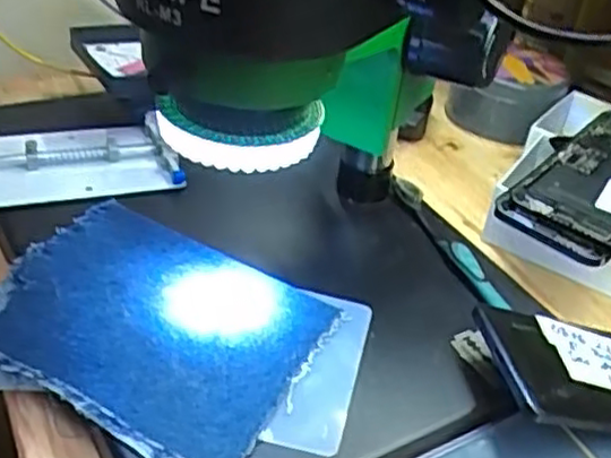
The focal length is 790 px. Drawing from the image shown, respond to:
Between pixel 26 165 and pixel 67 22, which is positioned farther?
pixel 67 22

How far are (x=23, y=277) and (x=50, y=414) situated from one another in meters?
0.08

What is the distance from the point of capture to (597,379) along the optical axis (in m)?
0.39

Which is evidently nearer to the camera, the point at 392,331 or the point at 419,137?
the point at 392,331

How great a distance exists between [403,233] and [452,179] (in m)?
0.12

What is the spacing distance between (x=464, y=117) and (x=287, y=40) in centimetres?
41.2

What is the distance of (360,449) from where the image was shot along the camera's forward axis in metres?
0.36

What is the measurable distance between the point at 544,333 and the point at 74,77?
40.0 cm

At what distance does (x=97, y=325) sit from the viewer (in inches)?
15.72

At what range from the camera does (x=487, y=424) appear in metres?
0.39

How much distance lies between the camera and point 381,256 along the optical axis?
0.48m

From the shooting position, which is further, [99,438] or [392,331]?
[392,331]

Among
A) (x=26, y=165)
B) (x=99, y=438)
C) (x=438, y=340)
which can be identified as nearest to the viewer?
(x=99, y=438)

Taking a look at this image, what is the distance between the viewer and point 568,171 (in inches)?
20.01

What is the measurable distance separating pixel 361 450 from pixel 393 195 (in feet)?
0.69

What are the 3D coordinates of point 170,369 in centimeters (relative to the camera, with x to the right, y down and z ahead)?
(-6.4, 6.7, 38.1)

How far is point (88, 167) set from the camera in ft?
1.67

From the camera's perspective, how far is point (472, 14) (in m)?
0.29

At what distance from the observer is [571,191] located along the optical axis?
0.48 meters

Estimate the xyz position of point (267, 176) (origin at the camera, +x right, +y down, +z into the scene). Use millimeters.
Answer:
(-23, -31, 475)

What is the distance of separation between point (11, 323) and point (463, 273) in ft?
0.81

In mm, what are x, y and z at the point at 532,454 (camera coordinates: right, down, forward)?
(109, 108, 374)

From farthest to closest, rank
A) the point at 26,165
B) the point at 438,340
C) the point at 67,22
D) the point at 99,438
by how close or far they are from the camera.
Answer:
the point at 67,22
the point at 26,165
the point at 438,340
the point at 99,438
